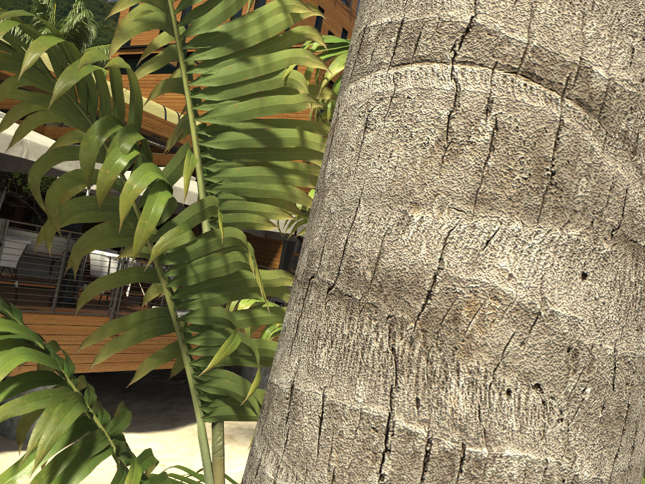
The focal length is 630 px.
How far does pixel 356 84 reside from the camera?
668 mm

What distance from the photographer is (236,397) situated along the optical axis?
2.03 meters

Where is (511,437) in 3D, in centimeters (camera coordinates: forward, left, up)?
(52, -15, -16)

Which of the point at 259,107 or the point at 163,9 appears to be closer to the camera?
the point at 259,107

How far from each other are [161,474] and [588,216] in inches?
87.2

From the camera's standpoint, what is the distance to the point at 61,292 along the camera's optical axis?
27.7 ft

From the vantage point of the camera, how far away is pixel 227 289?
6.55 feet

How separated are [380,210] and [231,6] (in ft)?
5.07

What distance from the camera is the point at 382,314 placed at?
0.56 m

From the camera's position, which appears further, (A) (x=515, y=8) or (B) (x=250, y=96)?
(B) (x=250, y=96)

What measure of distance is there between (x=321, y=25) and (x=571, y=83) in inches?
1269

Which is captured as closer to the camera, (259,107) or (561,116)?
(561,116)

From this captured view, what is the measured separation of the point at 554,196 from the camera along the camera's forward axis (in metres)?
0.54

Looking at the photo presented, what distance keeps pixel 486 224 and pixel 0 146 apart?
23.1 ft

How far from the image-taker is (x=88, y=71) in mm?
1614

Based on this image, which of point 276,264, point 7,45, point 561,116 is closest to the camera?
point 561,116

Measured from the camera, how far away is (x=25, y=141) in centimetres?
680

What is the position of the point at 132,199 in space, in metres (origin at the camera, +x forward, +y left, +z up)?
(1.61, 0.48, 0.11)

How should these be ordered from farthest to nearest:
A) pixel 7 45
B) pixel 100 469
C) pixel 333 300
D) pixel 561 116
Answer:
pixel 100 469 → pixel 7 45 → pixel 333 300 → pixel 561 116

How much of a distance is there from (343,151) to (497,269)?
0.21m

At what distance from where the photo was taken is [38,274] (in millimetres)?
12102

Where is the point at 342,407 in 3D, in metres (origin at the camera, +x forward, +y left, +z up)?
(0.57, -0.02, -0.15)

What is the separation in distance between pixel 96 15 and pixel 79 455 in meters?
42.5
